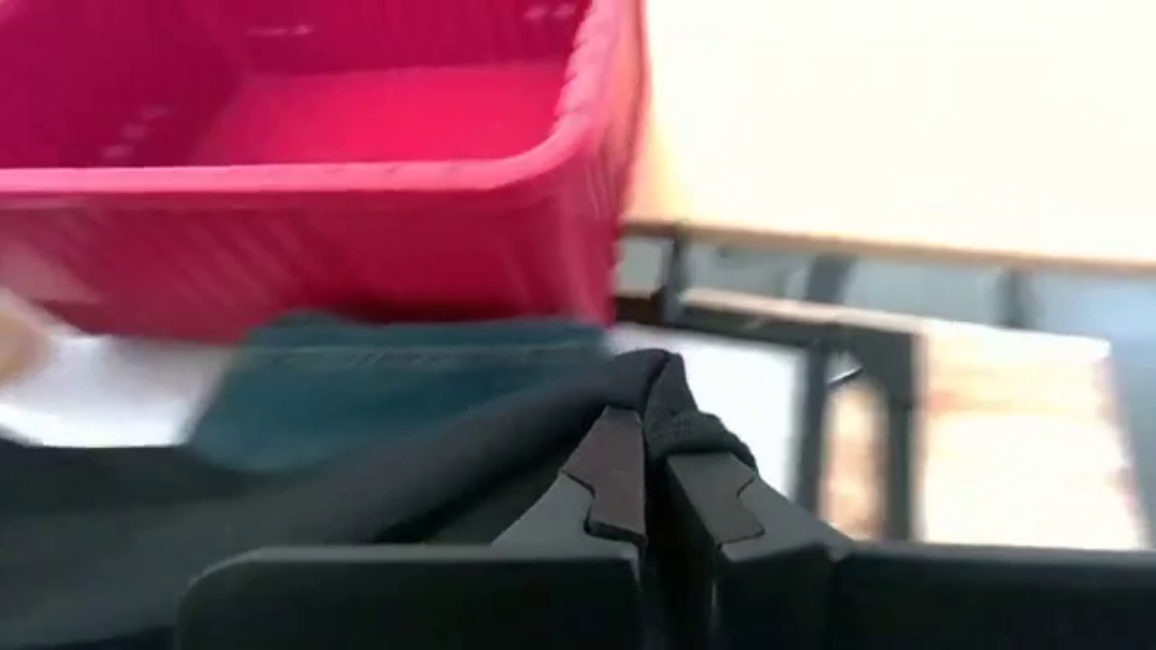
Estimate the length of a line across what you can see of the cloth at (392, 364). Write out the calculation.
Physical span ≈ 23.5 cm
Edges: (198, 419), (553, 319)
Span in the image = √((553 - 198)² + (419 - 319)²) = 369 px
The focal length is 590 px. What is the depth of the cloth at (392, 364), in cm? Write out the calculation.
Depth = focal length × physical span / span in the image = 590 × 23.5 / 369 = 37.6 cm
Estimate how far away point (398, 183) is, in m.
0.281
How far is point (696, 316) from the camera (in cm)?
47.1
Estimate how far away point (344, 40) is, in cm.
65.2
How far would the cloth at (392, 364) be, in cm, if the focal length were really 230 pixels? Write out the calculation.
Depth = focal length × physical span / span in the image = 230 × 23.5 / 369 = 14.6 cm
